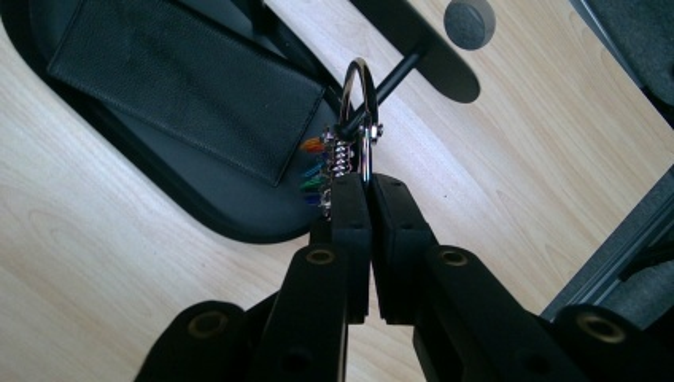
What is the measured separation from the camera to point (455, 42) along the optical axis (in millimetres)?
311

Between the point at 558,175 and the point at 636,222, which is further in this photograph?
the point at 636,222

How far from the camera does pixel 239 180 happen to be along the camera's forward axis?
0.293m

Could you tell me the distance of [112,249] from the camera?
0.285 meters

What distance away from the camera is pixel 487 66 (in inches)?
12.47

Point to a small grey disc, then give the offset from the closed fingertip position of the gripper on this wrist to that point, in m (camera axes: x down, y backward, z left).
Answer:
[468,19], offset (-0.161, -0.198, -0.110)

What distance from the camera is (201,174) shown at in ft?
0.948

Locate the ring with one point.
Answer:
(355, 70)

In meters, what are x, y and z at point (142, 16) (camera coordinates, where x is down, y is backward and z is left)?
(-0.136, -0.268, 0.152)

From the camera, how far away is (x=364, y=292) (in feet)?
0.267

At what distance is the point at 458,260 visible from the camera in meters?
0.074

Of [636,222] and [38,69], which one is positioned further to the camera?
[636,222]

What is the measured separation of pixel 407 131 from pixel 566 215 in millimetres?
183

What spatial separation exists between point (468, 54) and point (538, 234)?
18.5 centimetres

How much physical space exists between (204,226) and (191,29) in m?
0.159

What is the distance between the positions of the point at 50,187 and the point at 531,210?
424 mm

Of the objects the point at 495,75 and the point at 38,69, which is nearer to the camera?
the point at 38,69

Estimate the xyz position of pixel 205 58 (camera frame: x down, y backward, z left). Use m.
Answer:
(-0.106, -0.276, 0.105)

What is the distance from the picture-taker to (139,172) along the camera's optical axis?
0.283m
